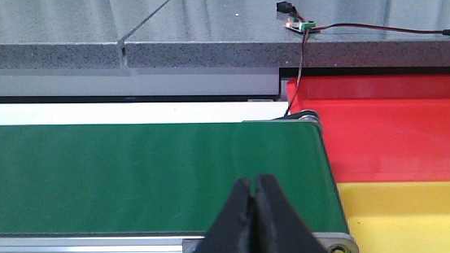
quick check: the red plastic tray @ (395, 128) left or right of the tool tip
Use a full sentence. To bring the tool in line with the red plastic tray @ (395, 128), nudge it right.
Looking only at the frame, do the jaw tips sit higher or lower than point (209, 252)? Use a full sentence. The jaw tips are higher in the frame.
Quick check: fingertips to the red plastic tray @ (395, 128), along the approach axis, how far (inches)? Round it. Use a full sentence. For the fingertips to be even with the red plastic tray @ (395, 128), the arm must advance 15 in.
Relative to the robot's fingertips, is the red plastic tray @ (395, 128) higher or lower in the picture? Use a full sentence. In the picture, the red plastic tray @ (395, 128) appears higher than the robot's fingertips.
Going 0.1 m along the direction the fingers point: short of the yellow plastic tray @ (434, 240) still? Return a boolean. true
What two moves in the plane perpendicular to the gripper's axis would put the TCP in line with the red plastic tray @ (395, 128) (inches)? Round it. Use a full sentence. To line the gripper up with the red plastic tray @ (395, 128) in its own frame, it should move 7 in to the right and 6 in down.
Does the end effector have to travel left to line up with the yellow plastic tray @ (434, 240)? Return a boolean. false
